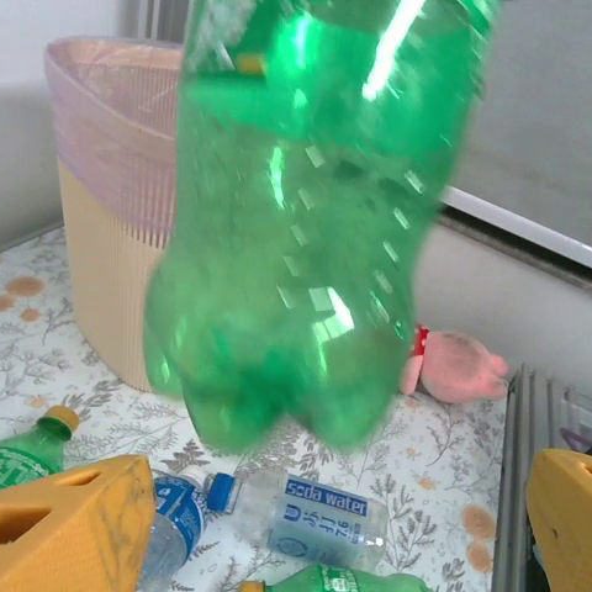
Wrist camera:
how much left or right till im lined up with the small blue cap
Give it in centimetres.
left: 10.2
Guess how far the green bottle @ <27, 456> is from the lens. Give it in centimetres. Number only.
37.8
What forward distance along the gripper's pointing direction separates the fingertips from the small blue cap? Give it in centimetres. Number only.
24.6
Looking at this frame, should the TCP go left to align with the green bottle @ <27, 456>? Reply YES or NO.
YES
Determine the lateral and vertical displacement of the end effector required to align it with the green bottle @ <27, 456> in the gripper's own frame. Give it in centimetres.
left: 24.2 and down: 20.4
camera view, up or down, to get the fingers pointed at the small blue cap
down
